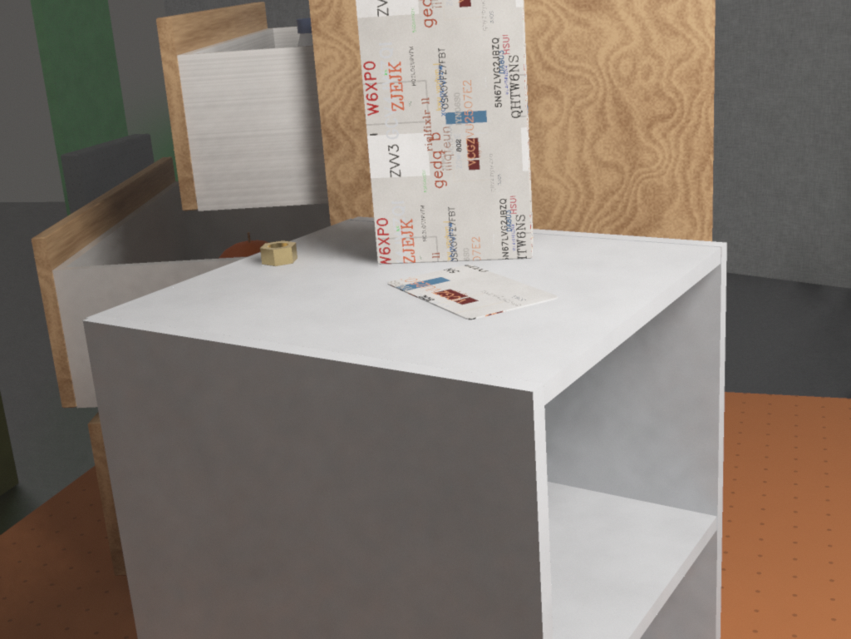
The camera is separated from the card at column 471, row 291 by 56.3 centimetres.
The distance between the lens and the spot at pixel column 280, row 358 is 49.5 centimetres.
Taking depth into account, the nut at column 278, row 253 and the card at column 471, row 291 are 13.9 centimetres apart.
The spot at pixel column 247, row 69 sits 83.7 centimetres from the camera.
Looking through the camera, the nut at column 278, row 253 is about 64.3 centimetres away.
